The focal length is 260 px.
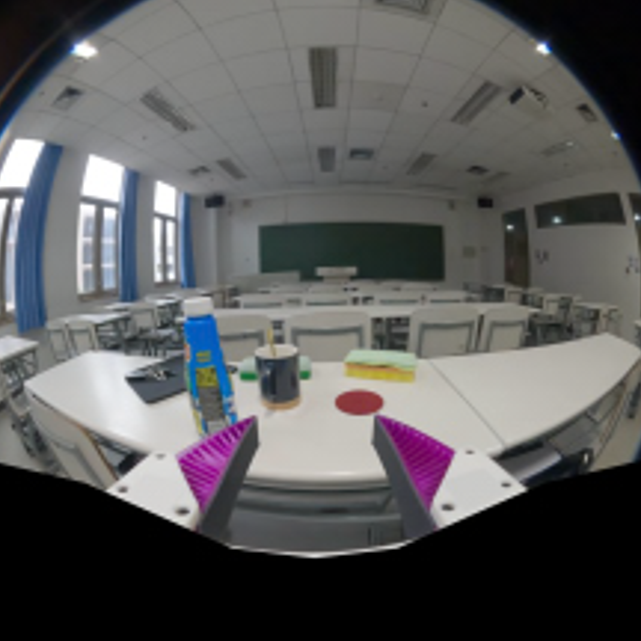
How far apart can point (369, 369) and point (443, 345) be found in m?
1.002

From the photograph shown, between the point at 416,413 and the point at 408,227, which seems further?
the point at 408,227

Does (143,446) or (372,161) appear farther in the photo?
(372,161)

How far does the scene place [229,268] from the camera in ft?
19.447

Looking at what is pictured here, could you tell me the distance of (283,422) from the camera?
38.9 centimetres

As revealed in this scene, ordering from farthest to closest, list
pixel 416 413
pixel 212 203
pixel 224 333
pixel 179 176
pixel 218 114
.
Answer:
pixel 212 203
pixel 179 176
pixel 218 114
pixel 224 333
pixel 416 413

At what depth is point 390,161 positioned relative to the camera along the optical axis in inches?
157.33

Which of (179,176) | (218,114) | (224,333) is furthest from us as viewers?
(179,176)

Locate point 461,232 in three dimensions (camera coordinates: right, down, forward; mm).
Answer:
(3710, -2299, 5822)

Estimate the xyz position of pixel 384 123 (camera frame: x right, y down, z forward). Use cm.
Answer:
(88.2, -267.5, 267.2)

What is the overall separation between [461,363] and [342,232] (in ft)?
18.437

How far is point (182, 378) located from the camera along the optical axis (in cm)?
53.9

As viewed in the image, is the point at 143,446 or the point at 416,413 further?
the point at 416,413

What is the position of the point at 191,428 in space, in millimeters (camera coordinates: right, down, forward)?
(-208, 175, 356)

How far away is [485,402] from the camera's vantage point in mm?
393

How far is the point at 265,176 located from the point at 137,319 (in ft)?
12.752

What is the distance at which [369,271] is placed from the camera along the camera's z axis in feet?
19.402

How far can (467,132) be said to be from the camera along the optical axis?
2451mm

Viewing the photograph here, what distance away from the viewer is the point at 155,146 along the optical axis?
2.479m

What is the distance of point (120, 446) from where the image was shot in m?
0.286

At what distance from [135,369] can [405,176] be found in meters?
5.739

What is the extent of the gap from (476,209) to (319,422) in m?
7.558

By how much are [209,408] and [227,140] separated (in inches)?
155.54
